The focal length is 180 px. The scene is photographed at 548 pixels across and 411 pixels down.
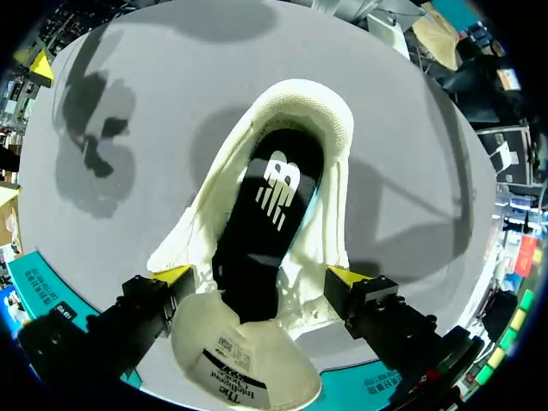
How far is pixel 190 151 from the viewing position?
17.3 centimetres

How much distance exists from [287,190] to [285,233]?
0.03 meters

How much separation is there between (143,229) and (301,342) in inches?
10.58

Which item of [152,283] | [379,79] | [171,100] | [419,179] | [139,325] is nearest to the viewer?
[139,325]

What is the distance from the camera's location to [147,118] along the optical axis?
0.529 feet

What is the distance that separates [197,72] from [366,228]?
281 mm

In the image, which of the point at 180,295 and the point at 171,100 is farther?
the point at 171,100

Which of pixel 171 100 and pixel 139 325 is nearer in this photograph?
pixel 139 325

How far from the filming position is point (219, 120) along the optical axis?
0.17 metres

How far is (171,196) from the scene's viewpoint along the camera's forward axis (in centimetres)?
17.6

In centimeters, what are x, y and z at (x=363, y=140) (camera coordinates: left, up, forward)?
(-10.8, 7.8, 19.1)

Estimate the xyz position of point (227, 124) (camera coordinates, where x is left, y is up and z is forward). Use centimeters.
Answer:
(4.9, 8.5, 17.4)

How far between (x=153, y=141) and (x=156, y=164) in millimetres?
27

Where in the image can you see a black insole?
(270, 197)

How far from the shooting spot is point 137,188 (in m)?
0.17

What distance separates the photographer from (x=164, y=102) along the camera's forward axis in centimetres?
16.2

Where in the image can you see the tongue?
(245, 369)

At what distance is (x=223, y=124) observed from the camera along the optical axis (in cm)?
17.4

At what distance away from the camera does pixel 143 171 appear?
0.554 feet
